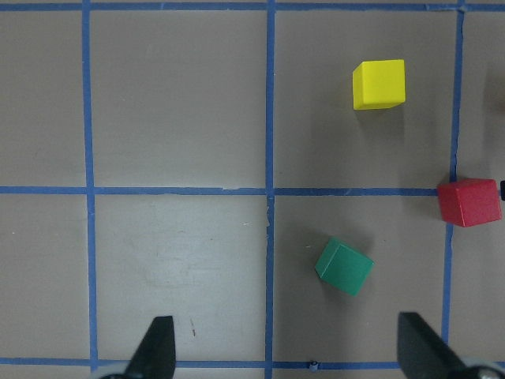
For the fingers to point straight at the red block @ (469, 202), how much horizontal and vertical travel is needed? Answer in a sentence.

Pointing the fingers straight at the red block @ (469, 202) calls for a shift of 242 mm to the right and 12 mm up.

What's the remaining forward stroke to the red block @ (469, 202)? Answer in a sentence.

The forward distance from the fingertips along the gripper's axis to the red block @ (469, 202) is 280 mm.

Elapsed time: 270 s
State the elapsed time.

The elapsed time is 270 s.

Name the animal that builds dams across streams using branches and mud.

The beaver builds dams across streams using branches and mud.

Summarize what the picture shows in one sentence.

The picture shows three colored blocks on a grey surface marked with blue grid lines, seen from above by a camera near a gripper.

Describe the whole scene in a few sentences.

A flat grey surface is divided into a grid by blue lines. A yellow block, a red block and a green block sit on the right side of it. Dark gripper fingers poke into view along the bottom edge.

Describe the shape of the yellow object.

The yellow object is shaped like a cube.

